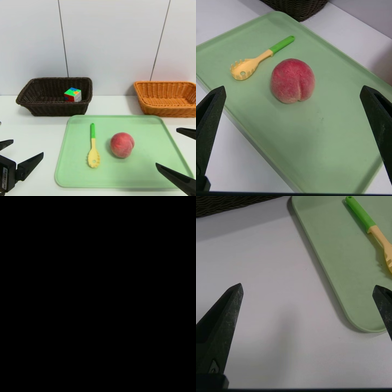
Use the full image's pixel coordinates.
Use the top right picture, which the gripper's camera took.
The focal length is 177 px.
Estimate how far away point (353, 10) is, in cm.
47.8
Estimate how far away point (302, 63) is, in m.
0.271
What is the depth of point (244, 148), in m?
0.266
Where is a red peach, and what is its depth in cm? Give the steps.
Pixel: (292, 80)
Edge pixels: (288, 58), (296, 102)
Apparent span = √((296 − 288)² + (102 − 58)²) = 45 px
Actual span ≈ 7.0 cm
Depth = focal length × actual span ÷ apparent span = 177 × 7.0 ÷ 45 = 27.5 cm
